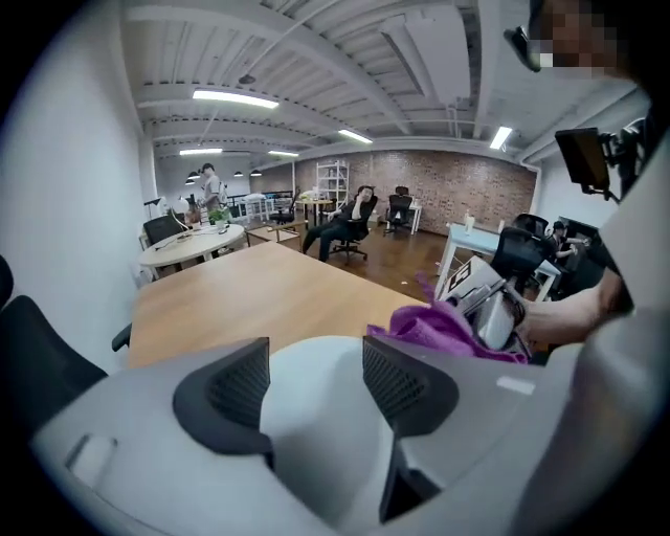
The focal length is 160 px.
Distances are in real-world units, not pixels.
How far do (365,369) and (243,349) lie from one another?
81 millimetres

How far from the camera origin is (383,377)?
7.6 cm

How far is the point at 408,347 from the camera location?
7.6 cm

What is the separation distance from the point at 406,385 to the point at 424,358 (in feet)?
0.05

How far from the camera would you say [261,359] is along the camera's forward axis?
74 mm

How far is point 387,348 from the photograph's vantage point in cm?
7.9

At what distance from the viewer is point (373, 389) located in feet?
0.28

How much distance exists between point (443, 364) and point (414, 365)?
0.01 meters

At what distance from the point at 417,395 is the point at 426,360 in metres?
0.02

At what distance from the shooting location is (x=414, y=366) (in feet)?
0.19

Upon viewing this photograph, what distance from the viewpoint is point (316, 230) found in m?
2.09

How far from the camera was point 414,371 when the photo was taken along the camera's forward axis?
0.06 metres

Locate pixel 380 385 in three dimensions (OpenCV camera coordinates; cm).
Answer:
(2.7, 7.2, 7.9)

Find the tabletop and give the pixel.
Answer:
(263, 298)

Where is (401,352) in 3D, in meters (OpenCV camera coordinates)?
(0.033, 0.044, 0.069)
